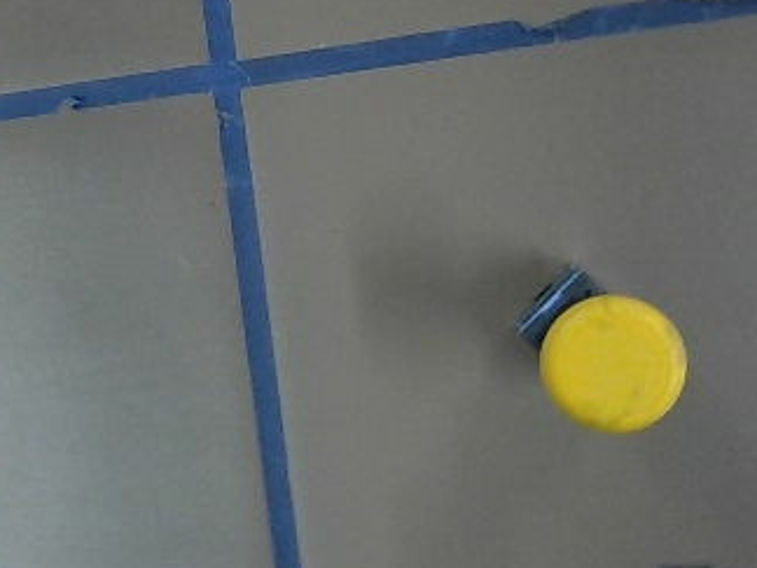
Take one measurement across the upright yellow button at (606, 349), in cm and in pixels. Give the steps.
Physical size ≈ 3.7 cm
Opposite edges: (563, 409), (642, 301)
Size in pixels = √((642 - 563)² + (409 - 301)²) = 134 px
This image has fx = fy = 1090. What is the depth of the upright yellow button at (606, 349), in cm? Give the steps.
Depth = focal length × physical size / size in pixels = 1090 × 3.7 / 134 = 30.1 cm
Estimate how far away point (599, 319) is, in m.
0.306
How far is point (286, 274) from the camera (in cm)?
39.5
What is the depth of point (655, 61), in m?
0.369
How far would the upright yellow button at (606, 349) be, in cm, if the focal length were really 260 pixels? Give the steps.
Depth = focal length × physical size / size in pixels = 260 × 3.7 / 134 = 7.2 cm
